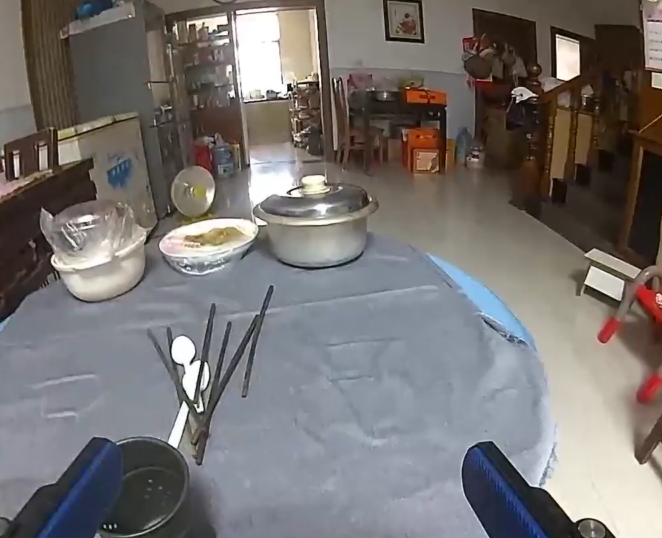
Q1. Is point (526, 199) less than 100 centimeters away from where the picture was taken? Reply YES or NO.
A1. NO

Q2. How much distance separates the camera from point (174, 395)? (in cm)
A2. 42.6 centimeters

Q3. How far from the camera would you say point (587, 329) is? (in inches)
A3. 61.3 inches

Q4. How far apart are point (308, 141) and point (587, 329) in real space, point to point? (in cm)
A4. 427.4 centimeters

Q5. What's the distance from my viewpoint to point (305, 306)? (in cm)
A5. 59.7 centimeters

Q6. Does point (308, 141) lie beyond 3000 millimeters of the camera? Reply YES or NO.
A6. YES

